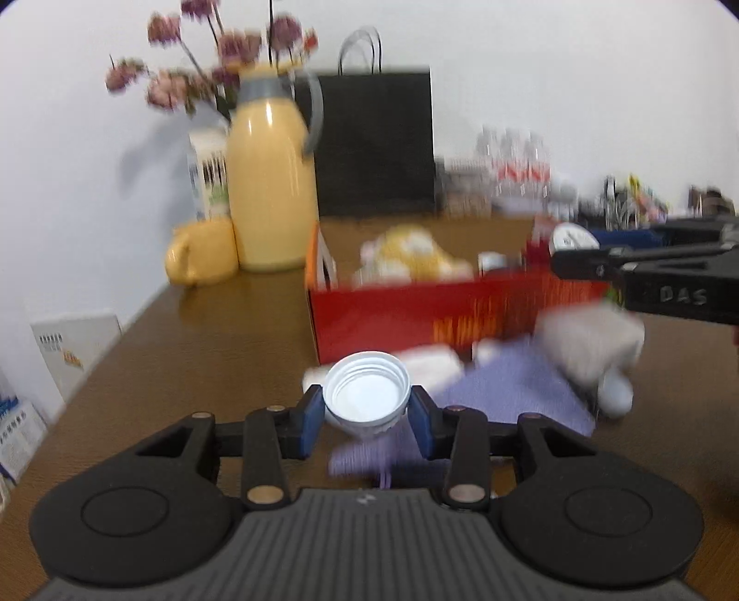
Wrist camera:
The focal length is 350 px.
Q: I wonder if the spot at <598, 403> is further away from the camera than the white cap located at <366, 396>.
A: yes
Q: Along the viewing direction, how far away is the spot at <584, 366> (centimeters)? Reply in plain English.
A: Measured from the camera, the spot at <584, 366> is 20.7 centimeters away.
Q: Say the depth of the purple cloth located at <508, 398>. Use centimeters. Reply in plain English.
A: The z-distance from the camera to the purple cloth located at <508, 398> is 18.2 centimeters.
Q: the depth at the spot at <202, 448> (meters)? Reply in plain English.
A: The z-distance from the camera to the spot at <202, 448> is 0.076 meters.
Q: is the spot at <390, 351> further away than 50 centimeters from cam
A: no
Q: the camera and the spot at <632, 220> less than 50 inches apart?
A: yes
